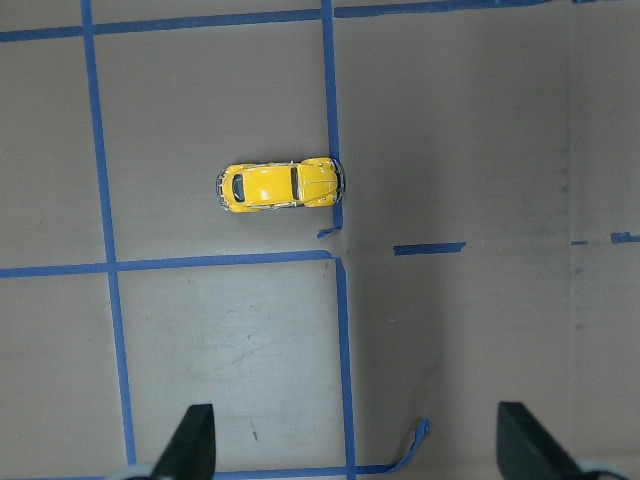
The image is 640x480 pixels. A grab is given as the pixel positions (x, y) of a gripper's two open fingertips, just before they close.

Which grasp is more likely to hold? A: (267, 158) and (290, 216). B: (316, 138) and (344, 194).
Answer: A

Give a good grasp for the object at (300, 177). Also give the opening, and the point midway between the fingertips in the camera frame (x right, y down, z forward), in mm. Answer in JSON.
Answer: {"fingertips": [[277, 154], [282, 218]], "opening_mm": 65, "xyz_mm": [-45, -54, 470]}

